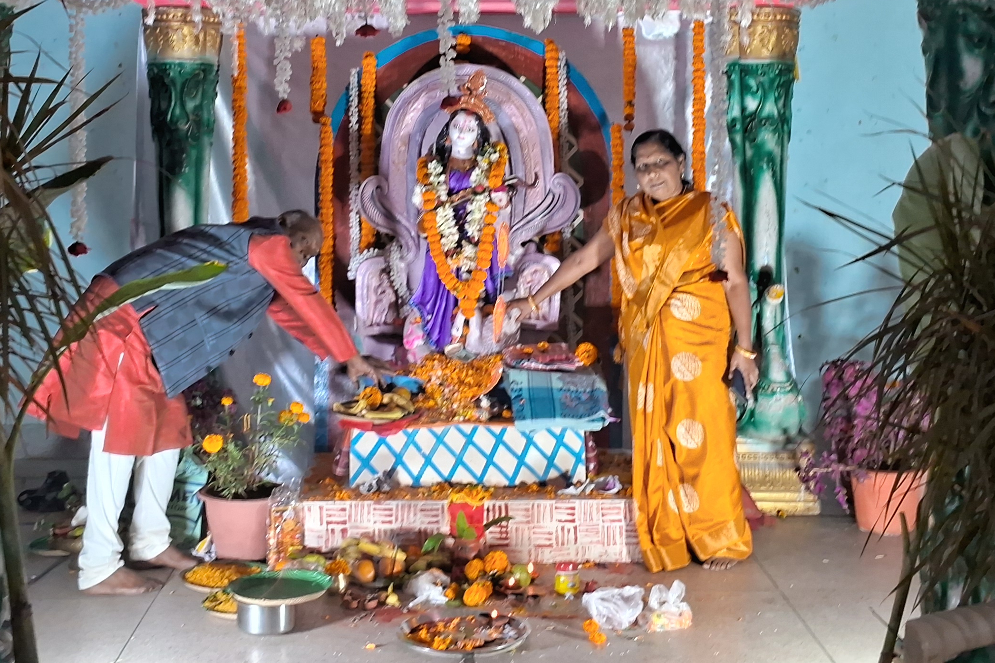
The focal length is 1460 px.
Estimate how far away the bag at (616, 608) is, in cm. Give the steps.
Edge pixels: (582, 602), (644, 602)
Actual span ≈ 18.8 cm
Apparent span = 644 - 582 = 62 px
Distance = focal length · actual span / apparent span = 1460 · 18.8 / 62 = 442.7 cm
